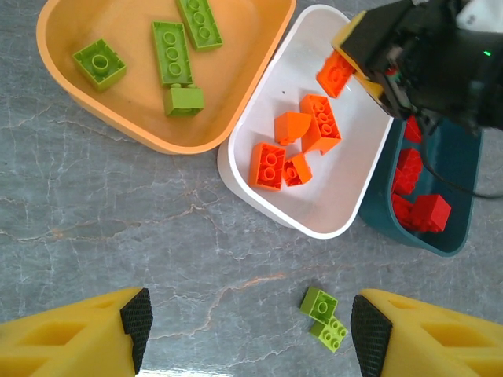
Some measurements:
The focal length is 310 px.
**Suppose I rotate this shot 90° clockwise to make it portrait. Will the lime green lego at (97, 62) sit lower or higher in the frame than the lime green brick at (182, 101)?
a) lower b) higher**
b

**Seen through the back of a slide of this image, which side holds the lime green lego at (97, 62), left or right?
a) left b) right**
b

